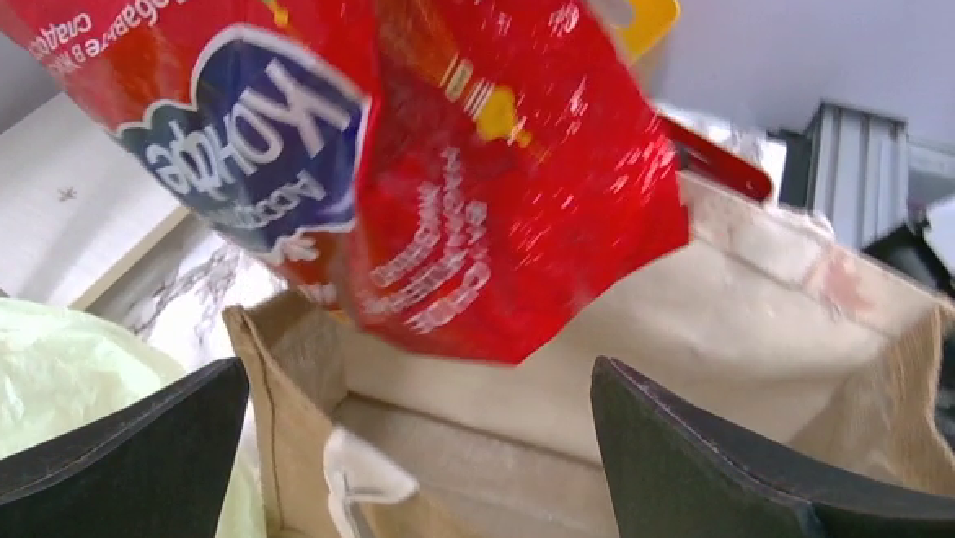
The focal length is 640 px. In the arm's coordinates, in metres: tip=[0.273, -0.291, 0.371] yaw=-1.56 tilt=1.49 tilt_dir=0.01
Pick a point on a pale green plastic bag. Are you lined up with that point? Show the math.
Pale green plastic bag: pixel (12, 374)
Spot straight below the gripper: (416, 532)
Error right in the image ≈ -0.209 m
Error up in the image ≈ 0.082 m
Image right, in the arm's axes = (cos(yaw), sin(yaw)) = (cos(-1.56), sin(-1.56)) = (0.011, -1.000)
Image up, in the arm's axes = (-sin(yaw), cos(yaw)) = (1.000, 0.011)
Move = error right × image right + error up × image up = -0.209 × (0.011, -1.000) + 0.082 × (1.000, 0.011) = (0.080, 0.210) m
Goal = tip + move = (0.273, -0.291) + (0.080, 0.210) = (0.353, -0.081) m
Distance to move = √(0.080² + 0.210²) = 0.225 m
Lined up (within 0.02 m)? 0.225 ≥ 0.02, so no
